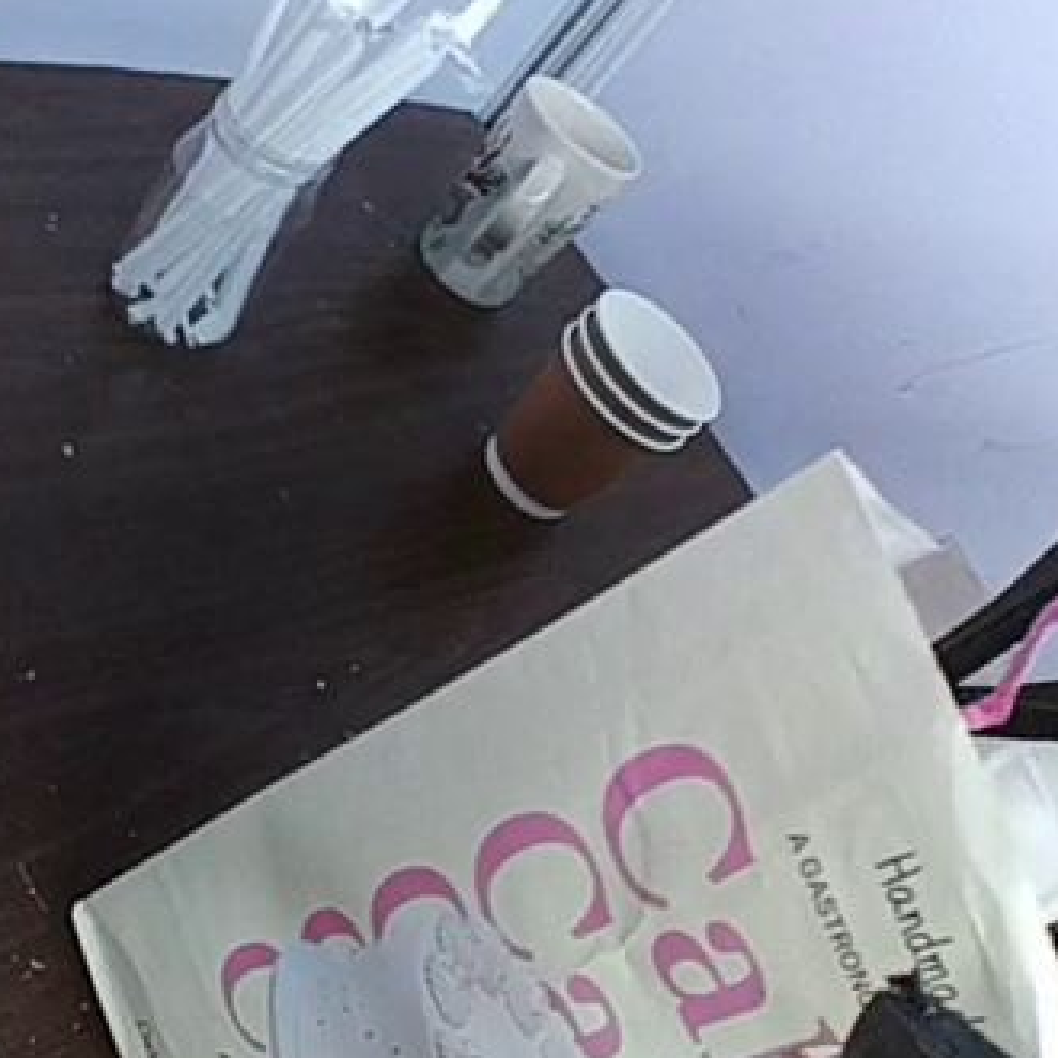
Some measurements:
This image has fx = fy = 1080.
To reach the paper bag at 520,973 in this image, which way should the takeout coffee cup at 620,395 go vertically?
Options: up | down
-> down
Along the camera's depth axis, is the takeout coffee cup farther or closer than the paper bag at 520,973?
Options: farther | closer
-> farther
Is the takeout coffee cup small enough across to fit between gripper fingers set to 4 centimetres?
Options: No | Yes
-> No
